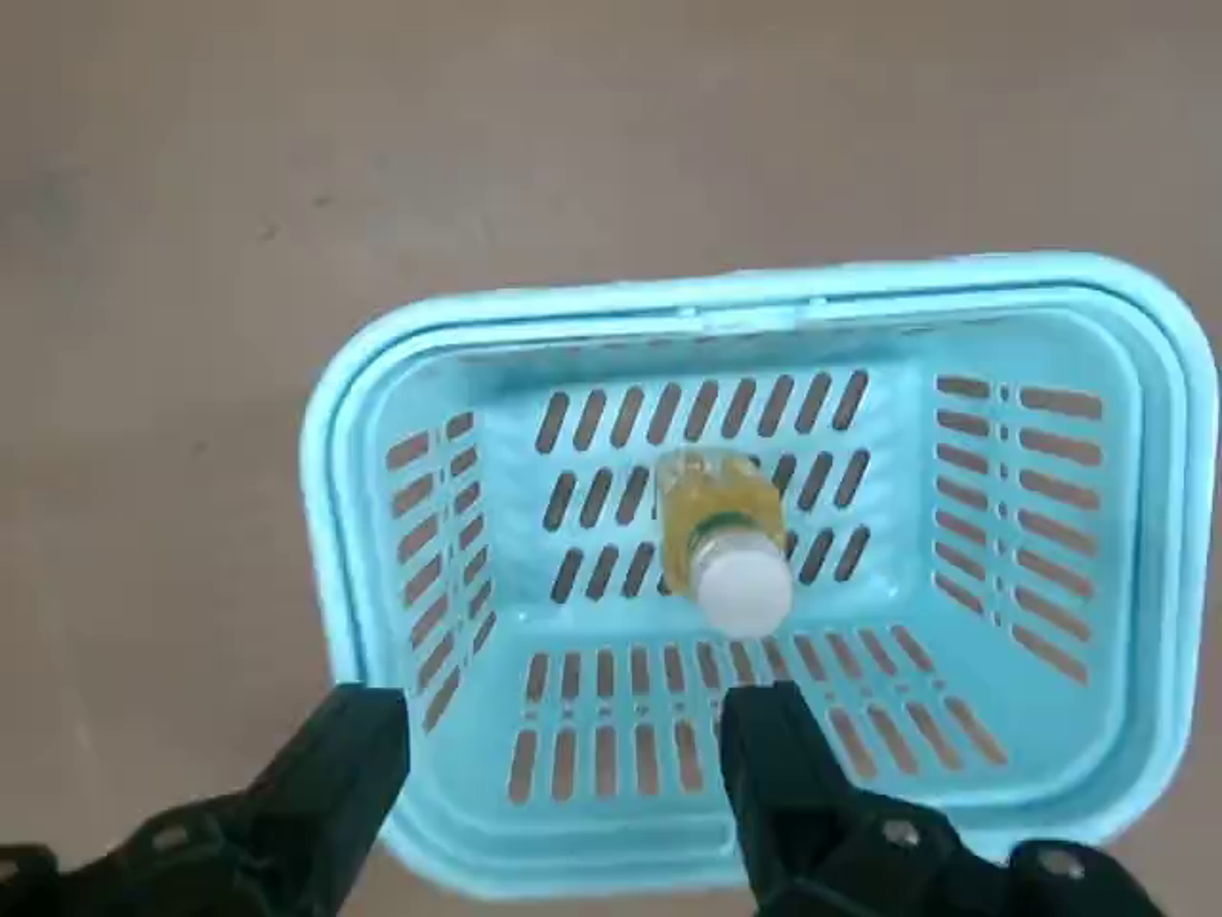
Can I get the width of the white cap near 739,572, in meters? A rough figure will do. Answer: Something like 0.04 meters.
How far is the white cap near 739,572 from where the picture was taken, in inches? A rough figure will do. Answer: 11 inches.
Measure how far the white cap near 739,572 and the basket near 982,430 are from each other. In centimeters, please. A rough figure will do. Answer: Approximately 17 centimeters.
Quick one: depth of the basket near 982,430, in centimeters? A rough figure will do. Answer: 37 centimeters or so.
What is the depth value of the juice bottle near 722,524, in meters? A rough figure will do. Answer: Close to 0.32 meters.
